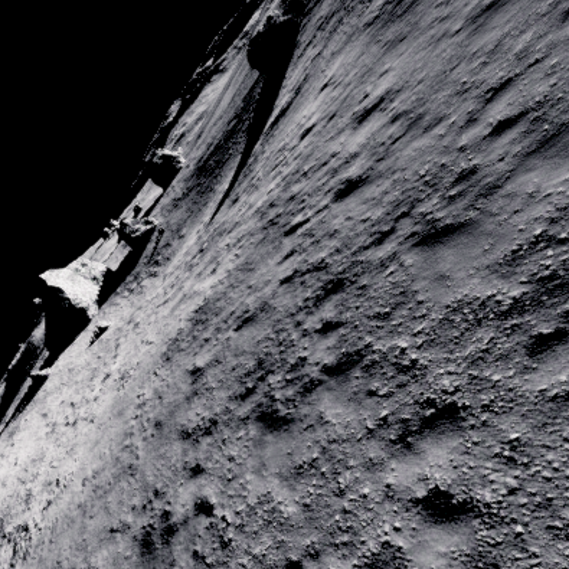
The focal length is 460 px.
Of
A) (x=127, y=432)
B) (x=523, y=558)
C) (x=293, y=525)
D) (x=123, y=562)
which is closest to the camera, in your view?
(x=523, y=558)

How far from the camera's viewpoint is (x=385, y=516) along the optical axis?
5.31 metres

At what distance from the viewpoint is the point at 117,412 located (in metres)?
17.4

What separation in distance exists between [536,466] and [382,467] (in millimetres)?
1798

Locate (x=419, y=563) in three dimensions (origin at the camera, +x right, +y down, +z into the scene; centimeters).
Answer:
(137, 288, 467)

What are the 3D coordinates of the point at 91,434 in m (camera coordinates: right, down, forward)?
(-8.42, 6.54, 18.48)

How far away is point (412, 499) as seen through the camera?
204 inches

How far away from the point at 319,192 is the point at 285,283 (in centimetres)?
320

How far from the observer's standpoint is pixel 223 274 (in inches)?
663

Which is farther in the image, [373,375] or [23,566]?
[23,566]

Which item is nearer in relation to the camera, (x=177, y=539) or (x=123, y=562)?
(x=177, y=539)

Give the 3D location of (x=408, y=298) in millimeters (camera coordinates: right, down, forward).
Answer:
(1800, 269, 7303)

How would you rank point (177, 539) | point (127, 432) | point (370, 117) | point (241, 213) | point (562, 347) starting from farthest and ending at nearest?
point (241, 213), point (127, 432), point (370, 117), point (177, 539), point (562, 347)

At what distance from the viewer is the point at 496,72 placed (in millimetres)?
9047

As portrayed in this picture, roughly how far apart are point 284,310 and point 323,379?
3.03 metres

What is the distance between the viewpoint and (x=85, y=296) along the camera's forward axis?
2012 inches

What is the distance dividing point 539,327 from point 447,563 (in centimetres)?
263

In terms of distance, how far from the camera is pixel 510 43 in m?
9.20

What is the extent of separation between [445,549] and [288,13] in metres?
44.3

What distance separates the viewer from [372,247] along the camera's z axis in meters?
9.06

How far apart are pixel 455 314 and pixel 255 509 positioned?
4.21 meters

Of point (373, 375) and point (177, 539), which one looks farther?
point (177, 539)

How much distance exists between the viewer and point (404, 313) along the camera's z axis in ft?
23.6
